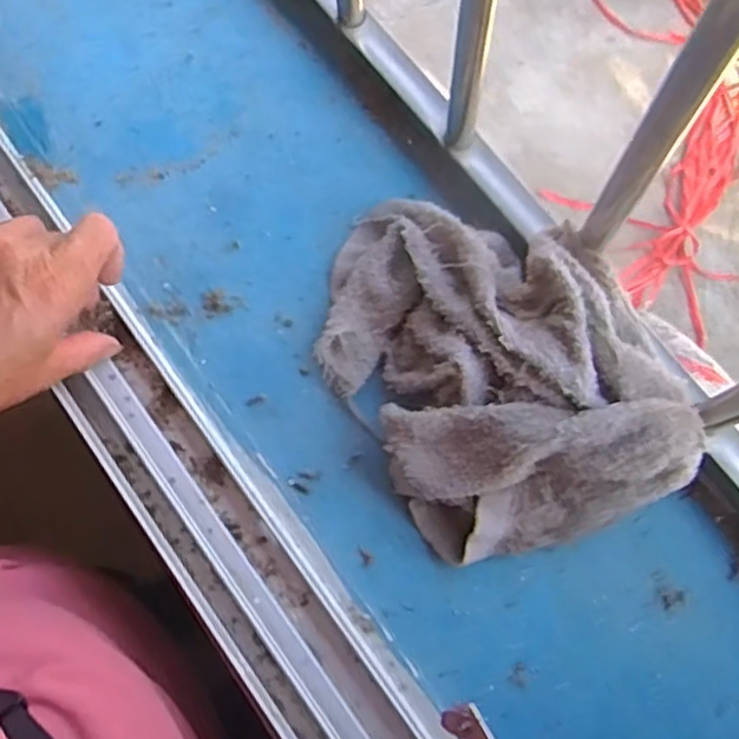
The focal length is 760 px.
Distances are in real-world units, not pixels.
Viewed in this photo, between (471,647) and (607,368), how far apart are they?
159 mm

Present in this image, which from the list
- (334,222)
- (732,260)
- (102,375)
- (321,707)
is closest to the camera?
(321,707)

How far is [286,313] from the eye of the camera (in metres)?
0.444

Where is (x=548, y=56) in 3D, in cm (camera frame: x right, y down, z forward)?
(38.2, -67.0, 162.4)

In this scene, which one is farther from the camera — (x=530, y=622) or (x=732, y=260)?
(x=732, y=260)

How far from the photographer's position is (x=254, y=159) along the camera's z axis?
474 millimetres

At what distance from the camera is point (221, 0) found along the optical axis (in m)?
0.508

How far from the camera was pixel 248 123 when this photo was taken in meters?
0.482

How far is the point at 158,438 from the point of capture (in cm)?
41.3

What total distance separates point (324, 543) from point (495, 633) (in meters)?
0.101

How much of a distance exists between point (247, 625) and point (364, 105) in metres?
0.319

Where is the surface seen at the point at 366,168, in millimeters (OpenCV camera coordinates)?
(-2, -126, 475)

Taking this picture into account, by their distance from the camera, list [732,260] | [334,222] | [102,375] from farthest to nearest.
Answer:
[732,260] > [334,222] > [102,375]

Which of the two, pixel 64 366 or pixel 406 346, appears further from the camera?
pixel 406 346

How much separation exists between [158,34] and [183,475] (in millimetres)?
292

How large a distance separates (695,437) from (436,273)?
0.155 metres

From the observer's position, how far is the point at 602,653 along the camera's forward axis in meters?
0.397

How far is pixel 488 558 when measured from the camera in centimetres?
40.3

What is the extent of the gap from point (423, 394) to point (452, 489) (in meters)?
0.053

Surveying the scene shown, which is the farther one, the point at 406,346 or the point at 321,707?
the point at 406,346

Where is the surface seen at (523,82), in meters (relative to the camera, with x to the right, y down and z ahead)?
(0.325, -0.607, 1.604)

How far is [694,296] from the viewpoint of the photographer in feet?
4.828

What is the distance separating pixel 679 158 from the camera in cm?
152.2
